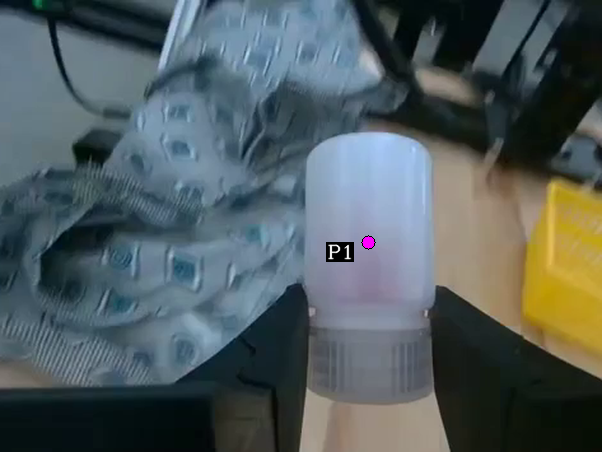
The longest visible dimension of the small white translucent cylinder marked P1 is six centimetres.
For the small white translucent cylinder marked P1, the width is three centimetres.
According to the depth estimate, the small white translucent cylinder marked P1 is nine centimetres from the camera.
